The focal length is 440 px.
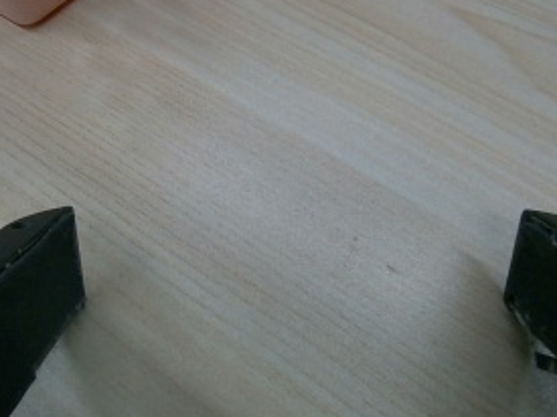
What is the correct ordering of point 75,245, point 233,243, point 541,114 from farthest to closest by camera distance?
point 541,114 > point 233,243 > point 75,245

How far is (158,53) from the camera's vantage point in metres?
0.128

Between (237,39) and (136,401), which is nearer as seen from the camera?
(136,401)

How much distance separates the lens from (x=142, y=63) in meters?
0.126

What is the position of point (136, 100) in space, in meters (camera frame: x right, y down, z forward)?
(-0.040, -0.030, 0.121)

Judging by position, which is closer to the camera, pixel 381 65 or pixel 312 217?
pixel 312 217

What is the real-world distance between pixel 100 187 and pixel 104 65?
4.1 cm

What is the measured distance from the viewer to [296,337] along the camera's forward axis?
0.314ft

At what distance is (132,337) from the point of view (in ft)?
0.308

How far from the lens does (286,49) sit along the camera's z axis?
131 mm

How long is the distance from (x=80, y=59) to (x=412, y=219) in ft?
0.341

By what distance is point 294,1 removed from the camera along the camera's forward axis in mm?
140

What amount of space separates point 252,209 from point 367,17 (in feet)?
0.249

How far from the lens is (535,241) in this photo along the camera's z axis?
79mm

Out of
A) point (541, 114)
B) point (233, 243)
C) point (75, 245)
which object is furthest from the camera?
point (541, 114)

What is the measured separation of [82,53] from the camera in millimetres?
127

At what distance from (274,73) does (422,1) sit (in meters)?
0.057

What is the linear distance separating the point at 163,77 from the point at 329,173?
5.5 centimetres

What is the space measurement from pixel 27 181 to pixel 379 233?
3.50 inches

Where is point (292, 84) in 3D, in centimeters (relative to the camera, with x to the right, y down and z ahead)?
(0.4, -3.6, 12.5)

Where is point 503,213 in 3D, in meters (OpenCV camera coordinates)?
(0.055, 0.001, 0.111)

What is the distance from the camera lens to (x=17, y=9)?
4.84 inches

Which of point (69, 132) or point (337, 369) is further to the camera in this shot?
point (69, 132)
